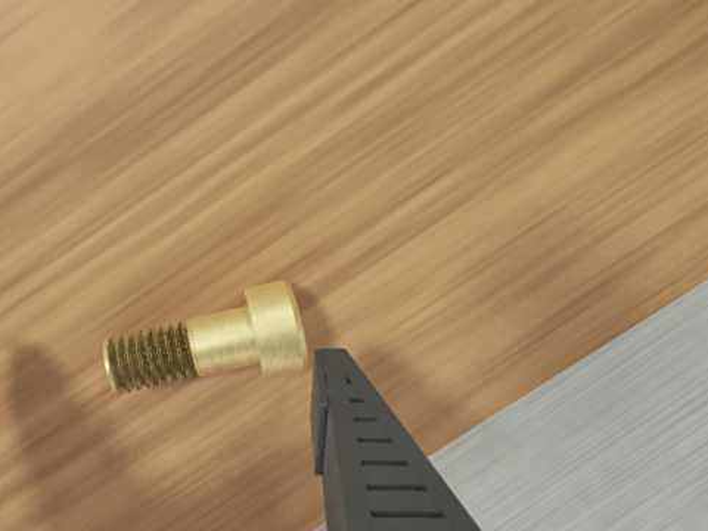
**Sideways adjustment for the bolt (centimeters)? Tell me briefly.**
Best guess: 1.4 cm to the right.

**Quick one: lateral offset from the jaws to the spot at <326, 221> (centimeters)? Tell me briefly.**
Close to 3.6 cm to the right.

**gripper to the spot at <701, 404>: go left or go right? Tell me briefly.**
I'd say right.

**What advance is still needed to bring the fingertips level with the spot at <326, 221> (centimeters)? Tell me briefly.**
Approximately 3.0 cm.

**Is moving up or moving down in the wrist cam view what aims the gripper at the spot at <701, 404>? Tell me briefly.**
Looks like down.

**From the wrist camera's point of view, how high or low is the spot at <326, 221> relative to the gripper's aim (centimeters)? Tell me briefly.**
Roughly 1.7 cm up.

